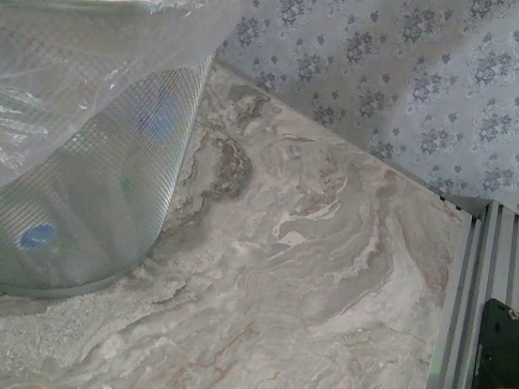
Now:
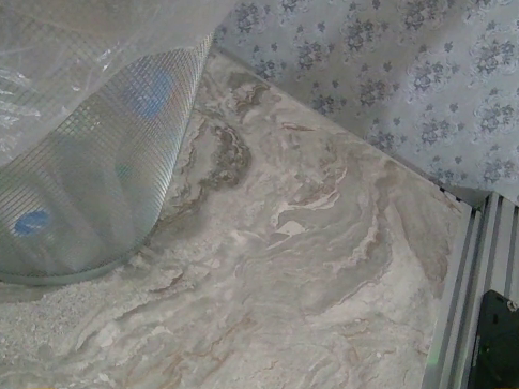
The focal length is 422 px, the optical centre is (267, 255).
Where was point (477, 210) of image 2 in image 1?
[478, 219]
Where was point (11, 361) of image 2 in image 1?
[15, 374]
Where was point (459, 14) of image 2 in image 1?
[456, 26]
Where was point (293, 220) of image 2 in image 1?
[295, 230]
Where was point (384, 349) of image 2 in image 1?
[386, 359]
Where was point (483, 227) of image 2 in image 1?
[483, 236]
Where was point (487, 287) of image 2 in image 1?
[488, 296]
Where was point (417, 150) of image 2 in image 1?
[417, 160]
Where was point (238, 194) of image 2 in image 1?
[239, 205]
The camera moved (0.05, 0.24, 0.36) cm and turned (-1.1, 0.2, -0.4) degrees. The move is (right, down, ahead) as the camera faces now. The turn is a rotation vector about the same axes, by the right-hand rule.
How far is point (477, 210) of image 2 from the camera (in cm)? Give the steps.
Match in image 1: (478, 219)
Lens distortion: small
Without the rotation = (478, 219) rotated by (1.1, -0.2, 0.4) degrees = (477, 212)
Disparity in y = 212 - 210 = 2 px, too small to triangulate
Estimated depth ≈ 66.2 cm
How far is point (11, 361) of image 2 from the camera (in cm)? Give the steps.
Match in image 1: (15, 374)
Lens distortion: small
Without the rotation = (15, 374) rotated by (1.1, -0.2, 0.4) degrees = (14, 364)
Disparity in x = 14 - 11 = 3 px, too small to triangulate
Estimated depth ≈ 32.6 cm
